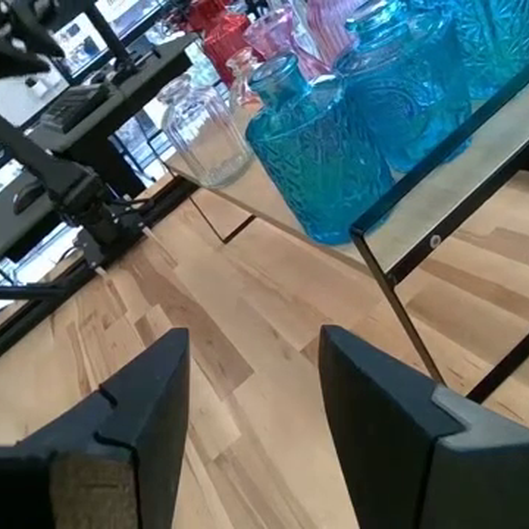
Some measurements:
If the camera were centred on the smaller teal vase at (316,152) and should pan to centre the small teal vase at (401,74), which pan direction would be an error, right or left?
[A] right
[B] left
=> [B]
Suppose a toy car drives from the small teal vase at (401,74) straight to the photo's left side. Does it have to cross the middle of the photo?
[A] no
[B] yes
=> [B]
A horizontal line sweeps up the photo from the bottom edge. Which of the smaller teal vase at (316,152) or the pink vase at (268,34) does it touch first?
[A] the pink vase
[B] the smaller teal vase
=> [B]
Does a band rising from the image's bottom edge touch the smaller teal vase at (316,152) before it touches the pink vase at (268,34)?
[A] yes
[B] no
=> [A]
